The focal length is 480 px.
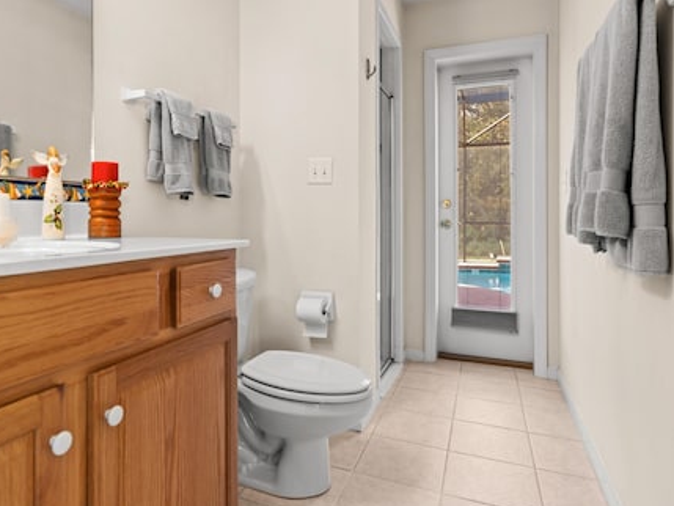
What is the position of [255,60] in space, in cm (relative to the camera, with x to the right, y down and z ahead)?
(-39, -91, 219)

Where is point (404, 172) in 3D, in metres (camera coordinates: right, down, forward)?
(0.43, -0.54, 3.19)

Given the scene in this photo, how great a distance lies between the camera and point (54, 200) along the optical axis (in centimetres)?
111

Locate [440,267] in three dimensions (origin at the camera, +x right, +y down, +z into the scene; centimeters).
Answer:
(67, 9, 329)

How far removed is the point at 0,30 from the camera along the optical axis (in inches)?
43.7

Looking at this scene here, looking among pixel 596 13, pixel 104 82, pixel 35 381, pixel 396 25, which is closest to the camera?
pixel 35 381

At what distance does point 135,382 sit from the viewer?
0.92 m

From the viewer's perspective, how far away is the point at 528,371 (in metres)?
3.12

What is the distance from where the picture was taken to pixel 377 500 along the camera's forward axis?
1.70 meters

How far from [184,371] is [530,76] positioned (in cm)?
283

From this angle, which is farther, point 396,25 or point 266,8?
point 396,25

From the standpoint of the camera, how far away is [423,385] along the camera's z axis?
2821mm

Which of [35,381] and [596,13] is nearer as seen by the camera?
[35,381]

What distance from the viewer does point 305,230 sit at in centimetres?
215

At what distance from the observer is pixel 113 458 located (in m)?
0.87

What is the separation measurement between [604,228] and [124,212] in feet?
4.64

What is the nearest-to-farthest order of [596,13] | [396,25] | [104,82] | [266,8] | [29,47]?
[29,47] → [104,82] → [596,13] → [266,8] → [396,25]

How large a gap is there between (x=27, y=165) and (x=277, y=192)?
1.14m

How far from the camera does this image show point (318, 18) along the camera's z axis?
82.1 inches

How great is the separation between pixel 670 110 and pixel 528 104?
6.67ft

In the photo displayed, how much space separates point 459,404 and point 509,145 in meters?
1.62

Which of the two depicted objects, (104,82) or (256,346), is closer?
(104,82)

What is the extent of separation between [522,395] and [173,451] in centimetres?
218
